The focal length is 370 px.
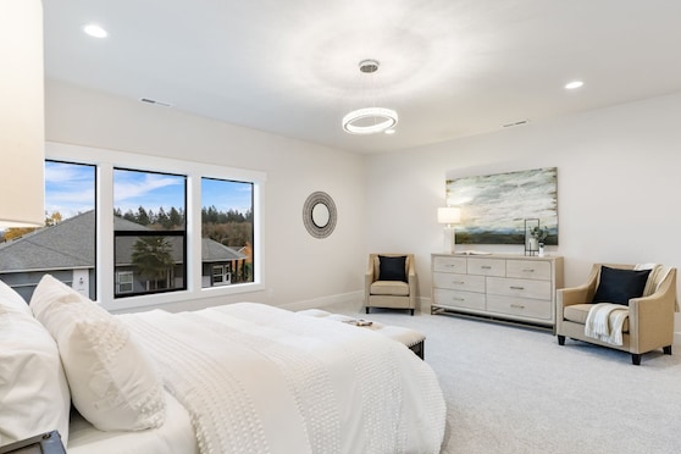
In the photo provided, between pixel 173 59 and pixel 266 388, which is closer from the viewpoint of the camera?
pixel 266 388

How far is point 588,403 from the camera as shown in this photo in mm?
2611

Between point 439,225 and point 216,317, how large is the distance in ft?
13.8

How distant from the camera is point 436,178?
590 centimetres

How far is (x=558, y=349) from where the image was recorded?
379cm

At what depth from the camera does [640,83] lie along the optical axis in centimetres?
369

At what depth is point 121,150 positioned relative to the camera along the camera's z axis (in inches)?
154

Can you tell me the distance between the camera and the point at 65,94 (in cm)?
353

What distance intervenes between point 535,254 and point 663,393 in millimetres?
2214

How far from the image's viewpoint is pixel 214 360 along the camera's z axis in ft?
5.07

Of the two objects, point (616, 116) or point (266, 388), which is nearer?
point (266, 388)

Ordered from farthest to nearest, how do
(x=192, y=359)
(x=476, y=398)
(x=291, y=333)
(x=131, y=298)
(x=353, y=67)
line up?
(x=131, y=298) → (x=353, y=67) → (x=476, y=398) → (x=291, y=333) → (x=192, y=359)

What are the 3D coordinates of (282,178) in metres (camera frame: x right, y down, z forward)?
(-0.86, -0.71, 5.47)

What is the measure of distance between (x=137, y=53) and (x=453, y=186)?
171 inches

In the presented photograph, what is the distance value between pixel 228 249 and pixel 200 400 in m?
3.91

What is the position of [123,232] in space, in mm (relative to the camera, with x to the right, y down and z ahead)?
(-2420, 63, 4080)

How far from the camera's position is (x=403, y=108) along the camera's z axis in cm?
427

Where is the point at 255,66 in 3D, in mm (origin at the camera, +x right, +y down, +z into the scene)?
(-732, -1378, 3184)

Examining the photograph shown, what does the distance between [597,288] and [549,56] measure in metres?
2.52

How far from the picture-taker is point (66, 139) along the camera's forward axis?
11.6 ft

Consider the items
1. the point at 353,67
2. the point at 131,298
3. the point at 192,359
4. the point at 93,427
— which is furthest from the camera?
the point at 131,298

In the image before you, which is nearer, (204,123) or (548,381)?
(548,381)

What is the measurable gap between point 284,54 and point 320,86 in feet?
2.23
